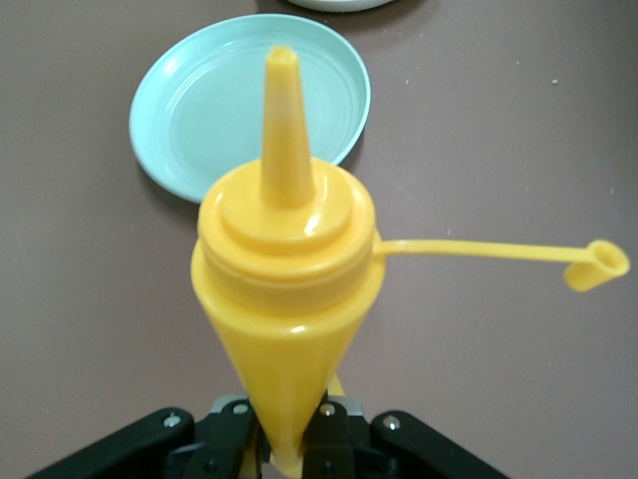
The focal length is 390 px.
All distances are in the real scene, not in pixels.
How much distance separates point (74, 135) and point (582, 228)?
1.391 feet

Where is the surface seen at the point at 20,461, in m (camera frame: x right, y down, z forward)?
(-0.188, 0.138, 0.240)

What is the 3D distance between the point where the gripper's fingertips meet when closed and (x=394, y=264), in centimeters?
13.1

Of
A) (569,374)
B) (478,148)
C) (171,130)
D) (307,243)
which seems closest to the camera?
(307,243)

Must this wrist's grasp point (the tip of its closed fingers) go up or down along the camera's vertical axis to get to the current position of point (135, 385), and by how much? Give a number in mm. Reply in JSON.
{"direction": "down", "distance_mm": 36}

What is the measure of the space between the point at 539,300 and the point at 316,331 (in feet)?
0.722

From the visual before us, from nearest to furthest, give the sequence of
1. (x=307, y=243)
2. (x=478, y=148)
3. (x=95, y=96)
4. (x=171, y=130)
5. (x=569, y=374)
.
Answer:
(x=307, y=243) < (x=569, y=374) < (x=478, y=148) < (x=171, y=130) < (x=95, y=96)

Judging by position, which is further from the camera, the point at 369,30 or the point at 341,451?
the point at 369,30

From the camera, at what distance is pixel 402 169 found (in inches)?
11.90

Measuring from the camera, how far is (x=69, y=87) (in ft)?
1.215

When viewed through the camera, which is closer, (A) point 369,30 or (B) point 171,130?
(B) point 171,130

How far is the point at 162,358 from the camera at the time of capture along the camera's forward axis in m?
0.258

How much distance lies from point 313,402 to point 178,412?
4.1 centimetres

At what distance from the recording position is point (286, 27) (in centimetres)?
35.3

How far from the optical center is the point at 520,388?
23.3 cm

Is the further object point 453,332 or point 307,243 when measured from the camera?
point 453,332

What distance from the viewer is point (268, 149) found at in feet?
0.258

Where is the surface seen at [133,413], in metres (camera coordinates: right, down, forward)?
(-0.121, 0.111, 0.246)

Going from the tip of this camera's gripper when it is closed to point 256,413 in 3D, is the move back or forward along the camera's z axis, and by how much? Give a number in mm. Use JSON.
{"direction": "back", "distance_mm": 49}

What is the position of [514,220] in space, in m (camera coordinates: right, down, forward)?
(0.140, -0.015, 0.277)

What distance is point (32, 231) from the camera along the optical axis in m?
0.308

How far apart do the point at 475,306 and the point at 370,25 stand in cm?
28.3

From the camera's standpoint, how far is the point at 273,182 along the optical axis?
8.1 centimetres

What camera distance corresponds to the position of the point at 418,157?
306 mm

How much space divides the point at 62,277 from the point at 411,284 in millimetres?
258

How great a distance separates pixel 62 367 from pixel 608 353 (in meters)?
0.356

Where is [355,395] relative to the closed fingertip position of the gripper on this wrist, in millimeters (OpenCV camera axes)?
(32, 36, 75)
